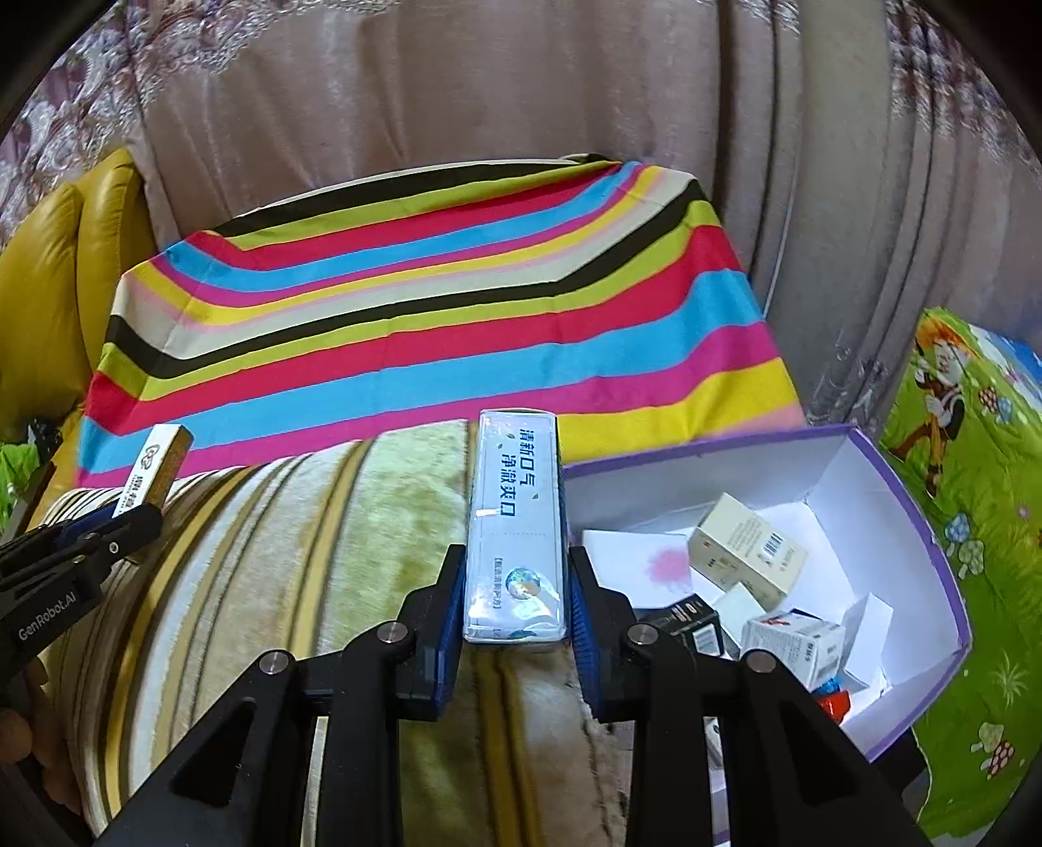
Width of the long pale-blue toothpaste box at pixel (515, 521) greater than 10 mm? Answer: Yes.
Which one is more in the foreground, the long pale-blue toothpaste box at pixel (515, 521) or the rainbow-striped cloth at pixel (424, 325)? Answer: The long pale-blue toothpaste box.
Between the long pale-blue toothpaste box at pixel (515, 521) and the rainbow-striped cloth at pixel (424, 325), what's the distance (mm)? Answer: 361 mm.
